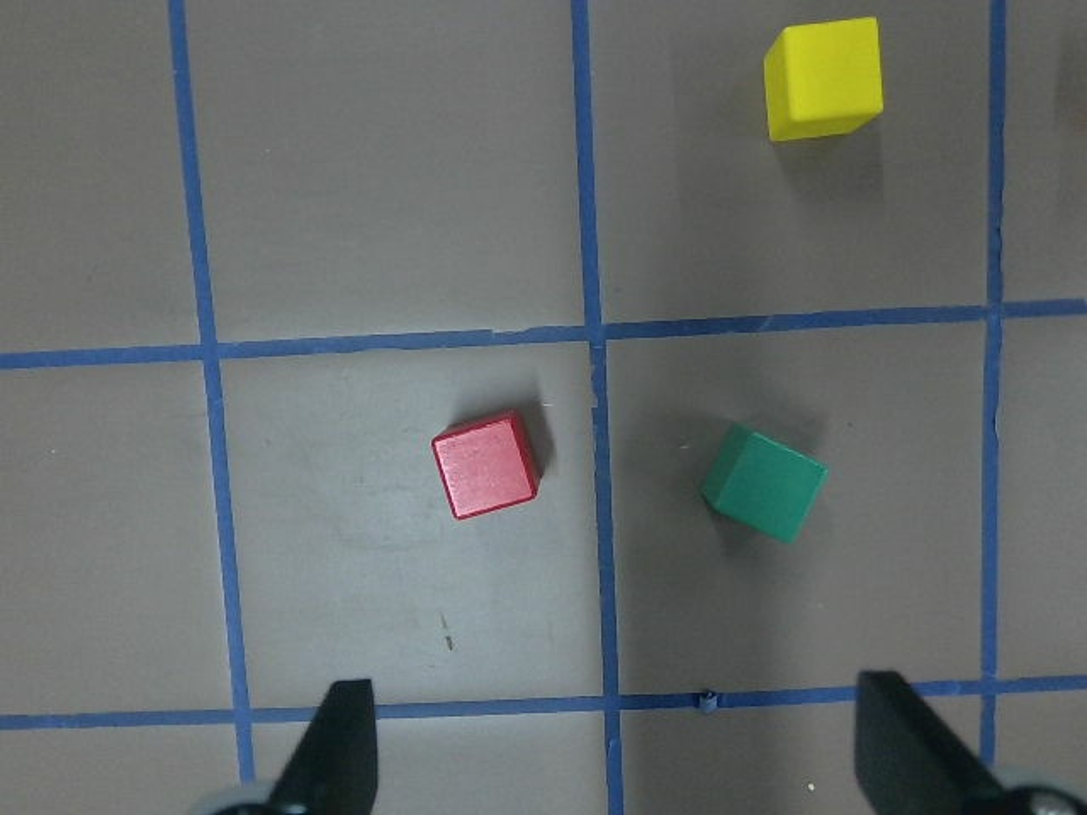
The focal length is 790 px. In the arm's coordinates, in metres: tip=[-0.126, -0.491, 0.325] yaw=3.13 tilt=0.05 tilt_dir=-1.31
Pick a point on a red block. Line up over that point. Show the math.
Red block: at (484, 457)
Spot straight below the gripper: (580, 469)
Error right in the image: about -0.054 m
Error up in the image: about 0.014 m
Image right, in the arm's axes = (cos(yaw), sin(yaw)) = (cos(3.13), sin(3.13)) = (-1.000, 0.012)
Image up, in the arm's axes = (-sin(yaw), cos(yaw)) = (-0.012, -1.000)
Move = error right * image right + error up * image up = -0.054 * (-1.000, 0.012) + 0.014 * (-0.012, -1.000) = (0.054, -0.015) m
Target = tip + move = (-0.126, -0.491) + (0.054, -0.015) = (-0.072, -0.506) m
Distance to move = sqrt(0.054^2 + (-0.015)^2) = 0.056 m
Lined up before the move (within 0.02 m)? 0.056 >= 0.02, so no
